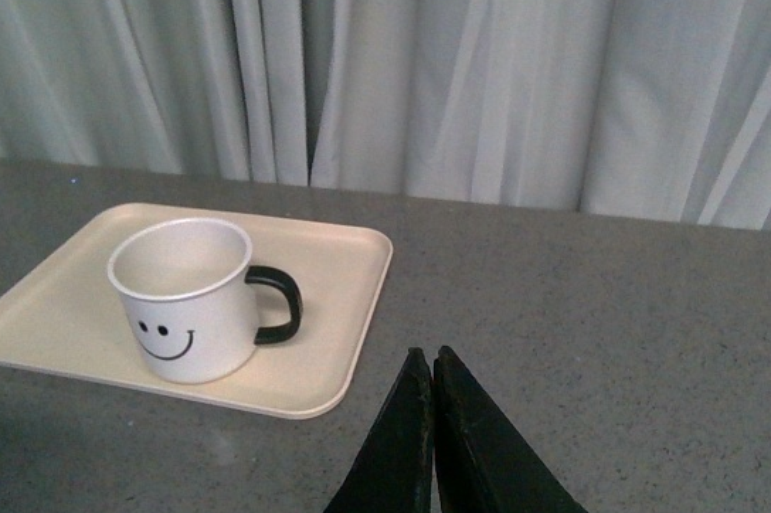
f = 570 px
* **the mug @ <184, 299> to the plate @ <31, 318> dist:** 8.3 inches.
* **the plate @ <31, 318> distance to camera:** 18.2 inches.
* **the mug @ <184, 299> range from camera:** 13.5 inches.
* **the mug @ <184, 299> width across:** 3.5 inches.
